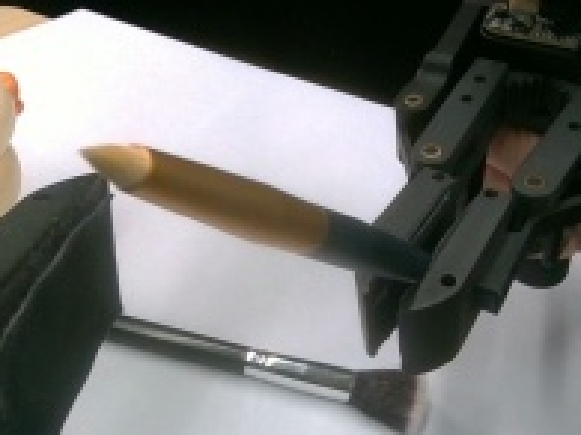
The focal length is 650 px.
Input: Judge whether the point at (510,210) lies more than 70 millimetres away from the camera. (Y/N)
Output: Y
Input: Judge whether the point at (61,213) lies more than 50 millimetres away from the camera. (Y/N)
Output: Y
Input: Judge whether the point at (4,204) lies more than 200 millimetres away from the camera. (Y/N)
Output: Y
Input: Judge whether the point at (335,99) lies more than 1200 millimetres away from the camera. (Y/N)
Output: N
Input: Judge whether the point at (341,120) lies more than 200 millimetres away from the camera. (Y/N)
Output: Y
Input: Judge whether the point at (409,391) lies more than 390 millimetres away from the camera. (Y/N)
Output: N
